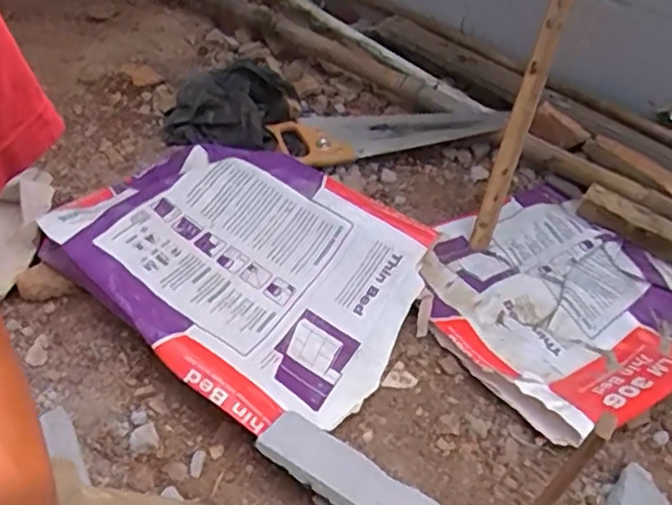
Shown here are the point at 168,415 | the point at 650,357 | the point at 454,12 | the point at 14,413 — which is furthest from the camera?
the point at 454,12

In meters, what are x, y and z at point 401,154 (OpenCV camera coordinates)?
(0.122, -0.183, 1.266)

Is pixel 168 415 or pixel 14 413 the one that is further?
pixel 168 415

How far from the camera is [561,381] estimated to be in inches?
36.84

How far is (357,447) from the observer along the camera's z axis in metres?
0.849

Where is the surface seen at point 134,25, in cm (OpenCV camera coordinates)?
(-44.1, -49.7, 148.0)

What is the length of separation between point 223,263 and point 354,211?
8.43 inches

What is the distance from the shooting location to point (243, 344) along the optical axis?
0.907 meters

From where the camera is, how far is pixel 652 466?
88.6cm

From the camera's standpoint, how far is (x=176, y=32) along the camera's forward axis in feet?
4.885

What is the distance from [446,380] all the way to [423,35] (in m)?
0.790

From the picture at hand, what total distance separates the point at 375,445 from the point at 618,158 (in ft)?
2.187

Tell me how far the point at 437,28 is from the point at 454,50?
0.241 ft

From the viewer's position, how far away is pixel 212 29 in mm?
1505

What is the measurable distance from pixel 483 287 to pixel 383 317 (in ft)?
0.561

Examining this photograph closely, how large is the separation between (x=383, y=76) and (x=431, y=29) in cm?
17.3

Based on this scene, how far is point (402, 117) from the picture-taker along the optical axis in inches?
50.17

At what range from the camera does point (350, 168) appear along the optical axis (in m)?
1.196

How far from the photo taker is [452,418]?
2.968 feet

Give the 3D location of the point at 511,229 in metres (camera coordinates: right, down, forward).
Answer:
(0.297, -0.040, 1.146)

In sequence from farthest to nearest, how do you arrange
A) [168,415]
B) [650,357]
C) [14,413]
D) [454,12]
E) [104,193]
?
[454,12] → [104,193] → [650,357] → [168,415] → [14,413]

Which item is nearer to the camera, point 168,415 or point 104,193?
point 168,415

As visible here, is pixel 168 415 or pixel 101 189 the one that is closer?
pixel 168 415
